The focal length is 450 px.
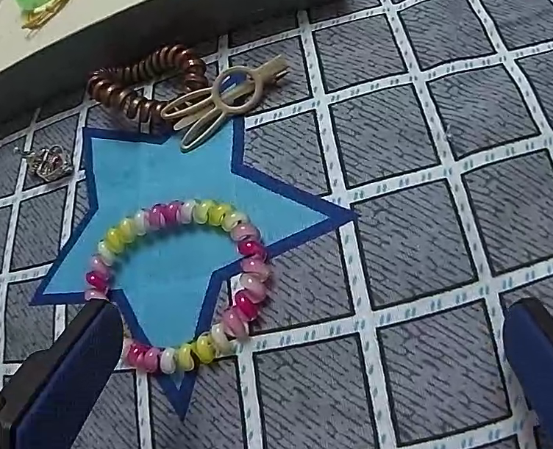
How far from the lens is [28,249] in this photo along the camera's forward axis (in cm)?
18.8

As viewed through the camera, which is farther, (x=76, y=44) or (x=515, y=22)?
(x=76, y=44)

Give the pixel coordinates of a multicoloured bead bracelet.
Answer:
(184,283)

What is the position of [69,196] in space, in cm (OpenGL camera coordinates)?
(-9.5, 1.1, -19.2)

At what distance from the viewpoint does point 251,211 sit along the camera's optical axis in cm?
16.1

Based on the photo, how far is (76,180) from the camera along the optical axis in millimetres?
194

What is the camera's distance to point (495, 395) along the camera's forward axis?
4.44 inches

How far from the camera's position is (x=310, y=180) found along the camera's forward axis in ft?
0.523

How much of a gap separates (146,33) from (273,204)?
0.356 feet

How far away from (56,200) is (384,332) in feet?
0.508

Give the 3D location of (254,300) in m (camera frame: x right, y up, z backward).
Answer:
(-0.007, -0.024, -0.145)

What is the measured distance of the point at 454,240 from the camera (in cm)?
13.5

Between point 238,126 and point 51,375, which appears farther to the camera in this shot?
point 238,126

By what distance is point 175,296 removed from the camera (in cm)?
15.7

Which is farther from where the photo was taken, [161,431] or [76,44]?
[76,44]

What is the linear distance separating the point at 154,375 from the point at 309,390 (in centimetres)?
5.4

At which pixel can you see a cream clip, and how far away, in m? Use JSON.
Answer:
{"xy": [223, 99], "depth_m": 0.179}

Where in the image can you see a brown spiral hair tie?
(140, 87)

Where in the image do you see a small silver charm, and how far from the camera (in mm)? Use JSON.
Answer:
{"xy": [52, 161], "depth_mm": 200}

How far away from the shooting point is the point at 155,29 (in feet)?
0.635

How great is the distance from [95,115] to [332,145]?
0.122 metres
